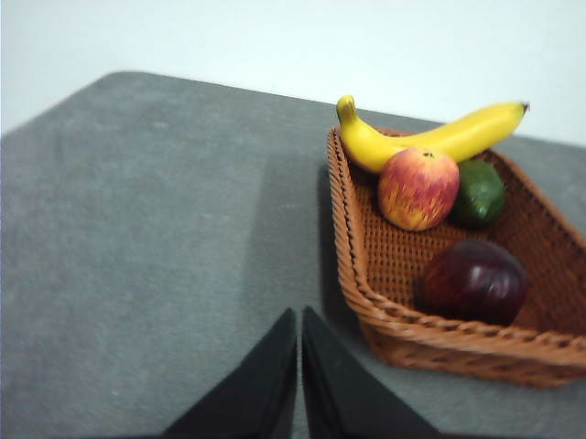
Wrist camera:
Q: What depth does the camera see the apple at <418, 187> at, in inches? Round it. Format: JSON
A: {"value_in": 14}
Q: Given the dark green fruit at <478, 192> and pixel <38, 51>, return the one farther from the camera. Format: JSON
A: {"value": "pixel <38, 51>"}
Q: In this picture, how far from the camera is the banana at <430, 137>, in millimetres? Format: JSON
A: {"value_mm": 419}
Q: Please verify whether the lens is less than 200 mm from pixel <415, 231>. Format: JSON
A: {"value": false}
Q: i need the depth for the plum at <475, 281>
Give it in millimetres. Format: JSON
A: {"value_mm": 253}
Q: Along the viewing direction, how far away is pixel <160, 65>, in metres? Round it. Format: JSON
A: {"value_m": 0.69}
